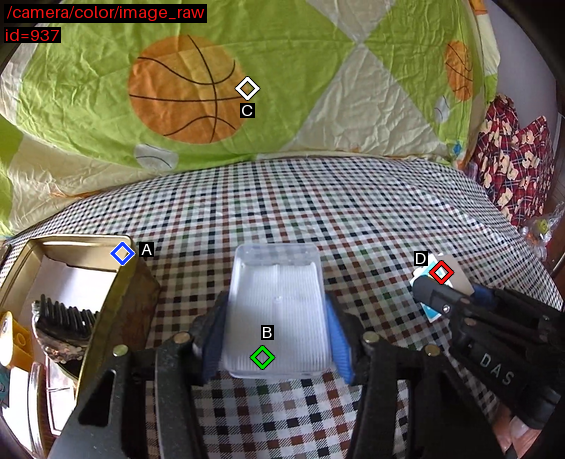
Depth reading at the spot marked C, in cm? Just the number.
22.2
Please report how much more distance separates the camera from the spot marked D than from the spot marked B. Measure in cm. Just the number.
2.6
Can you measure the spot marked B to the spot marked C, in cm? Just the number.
28.2
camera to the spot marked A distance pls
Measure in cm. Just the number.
13.8
